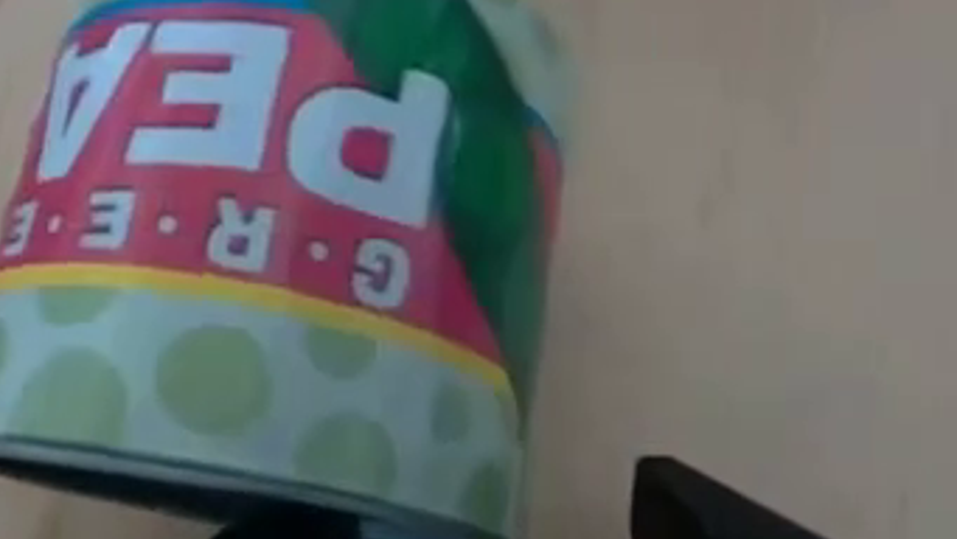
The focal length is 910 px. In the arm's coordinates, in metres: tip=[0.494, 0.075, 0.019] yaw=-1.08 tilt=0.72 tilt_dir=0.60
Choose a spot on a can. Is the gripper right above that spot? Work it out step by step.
Can: pixel (262, 310)
Spot straight below the gripper: (516, 506)
Error right in the picture ≈ -0.020 m
Error up in the picture ≈ 0.009 m
Picture right, in the arm's axes = (cos(yaw), sin(yaw)) = (cos(-1.08), sin(-1.08)) = (0.471, -0.882)
Picture up, in the arm's axes = (-sin(yaw), cos(yaw)) = (0.882, 0.471)
Move = error right * picture right + error up * picture up = -0.020 * (0.471, -0.882) + 0.009 * (0.882, 0.471) = (-0.001, 0.022) m
New position = tip + move = (0.494, 0.075) + (-0.001, 0.022) = (0.493, 0.097) m
Length of the move = sqrt((-0.001)^2 + 0.022^2) = 0.022 m
Lined up (within 0.02 m)? 0.022 >= 0.02, so no
